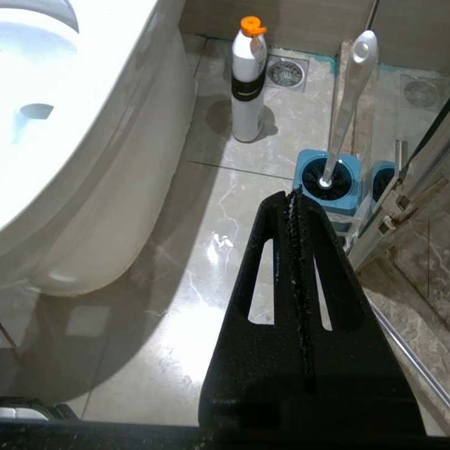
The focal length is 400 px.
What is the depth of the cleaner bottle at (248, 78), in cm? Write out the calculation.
Real size ≈ 5.9 cm
Edge pixels: (232, 78), (264, 79)
Size in pixels = sqrt((264 - 232)^2 + (79 - 78)^2) = 32 px
Depth = focal length * real size / size in pixels = 400 * 5.9 / 32 = 73.8 cm
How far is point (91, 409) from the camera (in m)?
0.64
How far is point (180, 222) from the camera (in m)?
0.77
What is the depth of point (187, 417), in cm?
64.1
